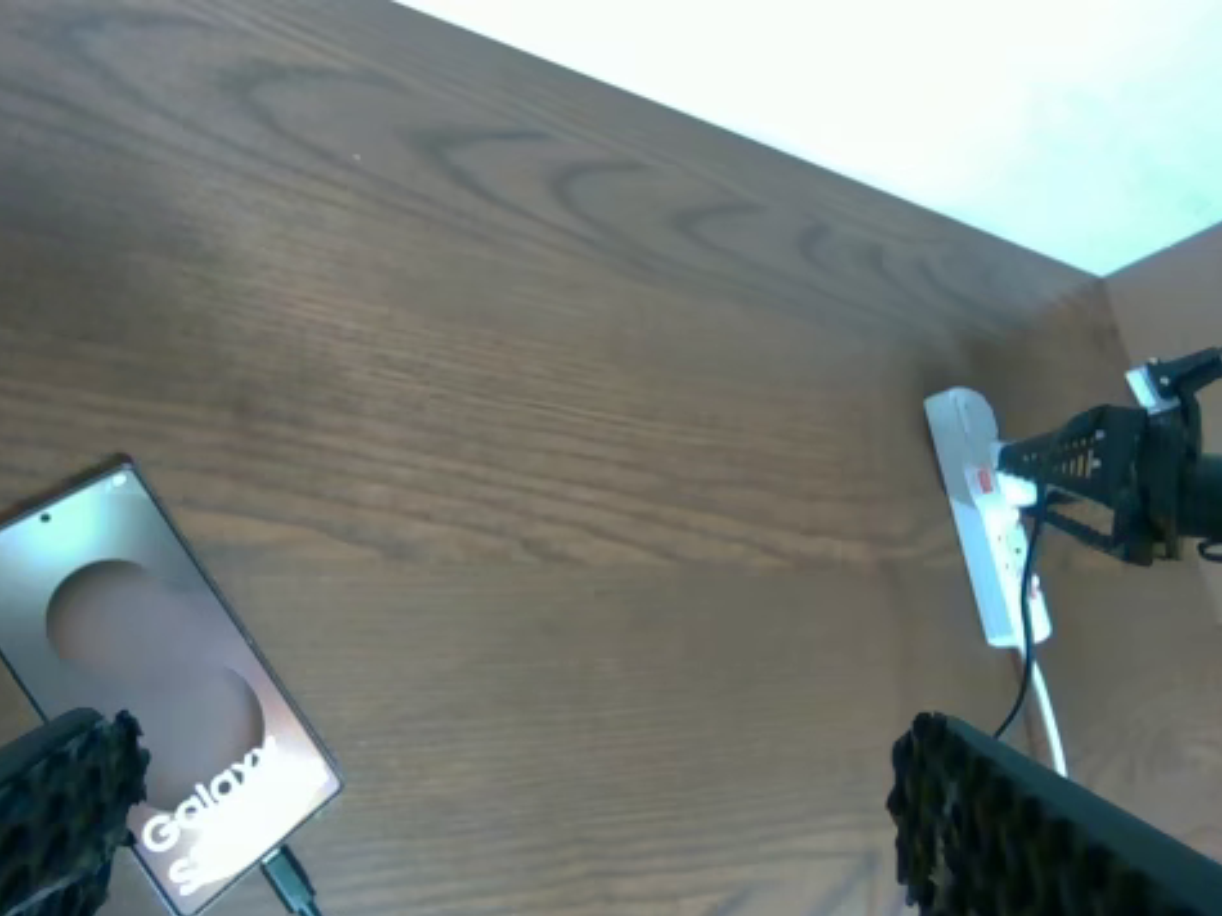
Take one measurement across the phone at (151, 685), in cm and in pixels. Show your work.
Physical span ≈ 16.4 cm
Opposite edges: (29, 503), (265, 855)
Apparent span = √((265 − 29)² + (855 − 503)²) = 424 px
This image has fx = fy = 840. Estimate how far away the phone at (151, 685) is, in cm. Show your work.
Depth = focal length × physical span / apparent span = 840 × 16.4 / 424 = 32.5 cm
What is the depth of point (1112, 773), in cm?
67.8
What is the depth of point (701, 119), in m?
0.649
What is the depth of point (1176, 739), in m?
0.750
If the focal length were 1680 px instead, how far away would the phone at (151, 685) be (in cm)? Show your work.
Depth = focal length × physical span / apparent span = 1680 × 16.4 / 424 = 65.0 cm
